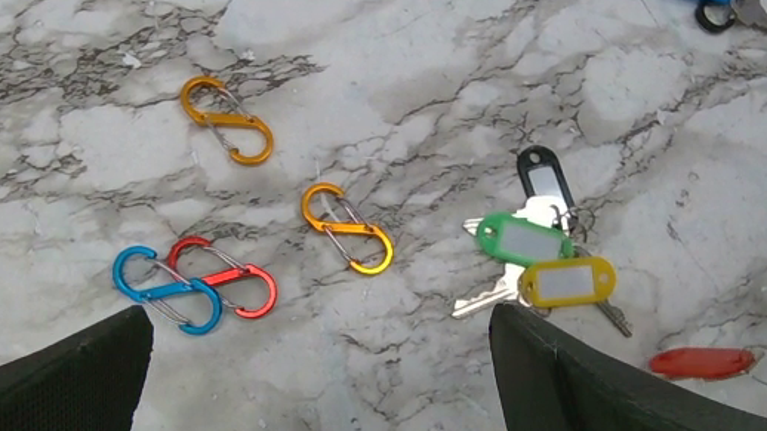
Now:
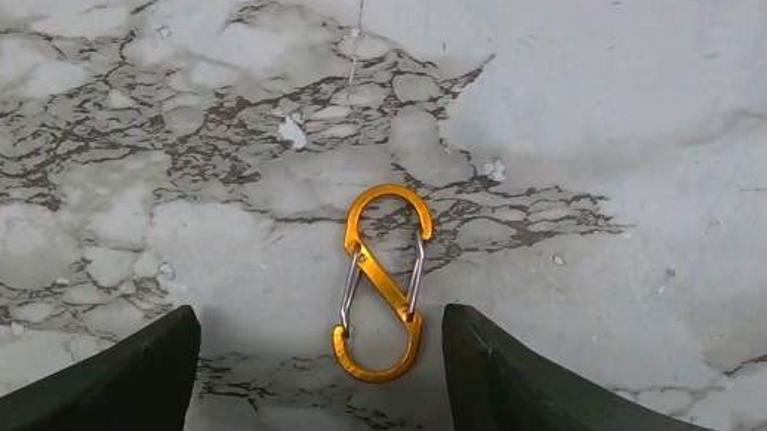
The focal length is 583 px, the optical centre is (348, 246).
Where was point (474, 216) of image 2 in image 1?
[244, 80]
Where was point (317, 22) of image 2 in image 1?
[129, 2]
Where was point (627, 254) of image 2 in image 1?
[329, 79]
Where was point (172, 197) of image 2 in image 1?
[69, 109]
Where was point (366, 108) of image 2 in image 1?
[169, 39]
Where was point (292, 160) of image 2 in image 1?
[135, 74]
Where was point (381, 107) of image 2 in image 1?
[177, 37]
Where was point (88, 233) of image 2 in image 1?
[21, 141]
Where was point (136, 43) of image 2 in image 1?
[23, 32]
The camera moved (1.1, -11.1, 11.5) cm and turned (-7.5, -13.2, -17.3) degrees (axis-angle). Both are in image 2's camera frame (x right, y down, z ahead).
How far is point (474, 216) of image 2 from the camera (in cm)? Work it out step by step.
Match in image 1: (244, 80)
Lens distortion: small
Corrected for the turn = (244, 80) rotated by (7.5, 13.2, 17.3) degrees = (444, -9)
Parallax in y = -9 − 216 = -225 px
Pixels from centre = -9 − 246 = -255 px
Depth = (focal length × move down − pixels from centre × move ahead) / parallax = (583 × (-11.1) − (-255) × 11.5) / (-225) = (-6471.3 − (-2932.5)) / (-225) = -3538.8 / (-225) = 15.7 cm
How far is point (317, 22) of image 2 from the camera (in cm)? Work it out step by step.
Match in image 1: (129, 2)
Lens distortion: small
Corrected for the turn = (129, 2) rotated by (7.5, 13.2, 17.3) degrees = (355, -116)
Parallax in y = -116 − 22 = -138 px
Pixels from centre = -116 − 246 = -362 px
Depth = (focal length × move down − pixels from centre × move ahead) / parallax = (583 × (-11.1) − (-362) × 11.5) / (-138) = (-6471.3 − (-4163)) / (-138) = -2308.3 / (-138) = 16.7 cm
